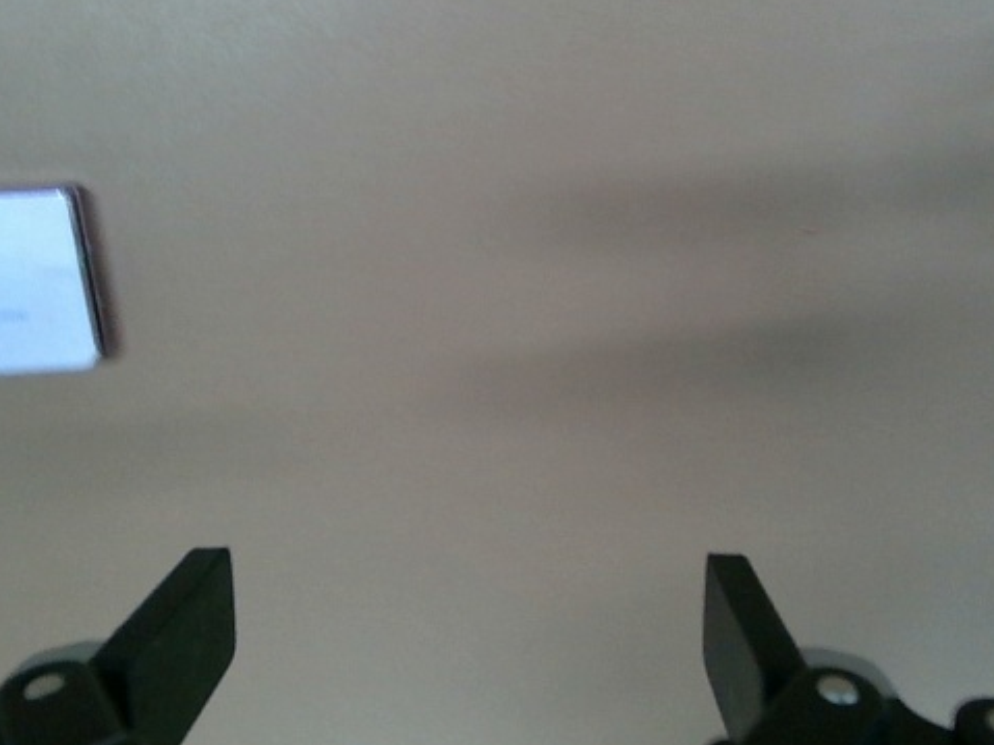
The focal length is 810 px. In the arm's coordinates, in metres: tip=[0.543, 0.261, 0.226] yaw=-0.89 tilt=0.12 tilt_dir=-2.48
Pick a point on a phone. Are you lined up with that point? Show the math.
Phone: at (3, 281)
Going straight down, the gripper lands at: (503, 292)
Error right in the image ≈ -0.237 m
Error up in the image ≈ 0.012 m
Image right, in the arm's axes = (cos(yaw), sin(yaw)) = (cos(-0.89), sin(-0.89)) = (0.629, -0.777)
Image up, in the arm's axes = (-sin(yaw), cos(yaw)) = (0.777, 0.629)
Move = error right × image right + error up × image up = -0.237 × (0.629, -0.777) + 0.012 × (0.777, 0.629) = (-0.140, 0.192) m
Target = tip + move = (0.543, 0.261) + (-0.140, 0.192) = (0.403, 0.453) m
Length of the move = √((-0.140)² + 0.192²) = 0.238 m
Lined up (within 0.02 m)? 0.238 ≥ 0.02, so no
